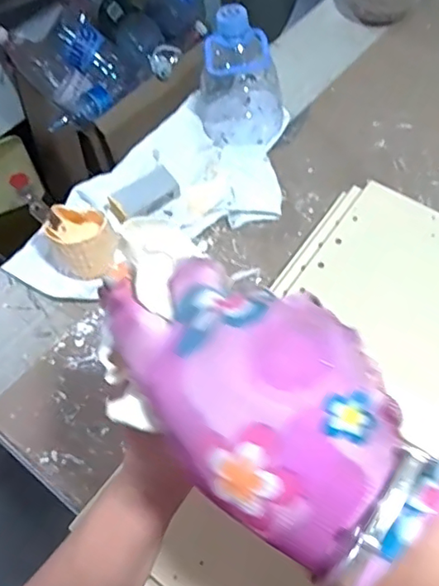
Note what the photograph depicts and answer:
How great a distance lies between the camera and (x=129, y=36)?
1402mm

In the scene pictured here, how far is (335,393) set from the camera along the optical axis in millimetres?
184

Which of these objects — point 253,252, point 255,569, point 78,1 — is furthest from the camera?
point 78,1

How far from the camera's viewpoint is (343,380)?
0.19 m

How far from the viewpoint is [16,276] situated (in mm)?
599

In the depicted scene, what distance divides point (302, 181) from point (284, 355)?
479 millimetres

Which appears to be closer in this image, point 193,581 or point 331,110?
point 193,581

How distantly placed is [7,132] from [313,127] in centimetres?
114.6

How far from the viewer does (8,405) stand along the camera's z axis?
1.697 feet

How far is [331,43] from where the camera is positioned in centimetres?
76.4

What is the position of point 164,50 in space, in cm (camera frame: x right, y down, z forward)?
(-12.3, -55.7, 136.0)

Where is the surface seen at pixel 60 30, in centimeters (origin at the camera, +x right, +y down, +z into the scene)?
(-36.1, -59.6, 136.8)

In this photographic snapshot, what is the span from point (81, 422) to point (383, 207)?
346 mm

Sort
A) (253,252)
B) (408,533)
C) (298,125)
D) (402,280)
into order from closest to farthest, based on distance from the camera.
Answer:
(408,533) → (402,280) → (253,252) → (298,125)

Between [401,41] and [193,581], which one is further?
[401,41]

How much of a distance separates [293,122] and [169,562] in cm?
51.6

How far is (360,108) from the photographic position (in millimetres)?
694

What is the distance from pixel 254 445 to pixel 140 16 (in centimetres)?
145.3

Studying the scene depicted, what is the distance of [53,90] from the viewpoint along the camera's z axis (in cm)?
141.3

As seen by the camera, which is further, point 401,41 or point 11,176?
point 11,176

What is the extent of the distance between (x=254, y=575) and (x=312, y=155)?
468mm

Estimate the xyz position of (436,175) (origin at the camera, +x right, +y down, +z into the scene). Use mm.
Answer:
(248, -133, 636)

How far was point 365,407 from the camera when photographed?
0.610ft
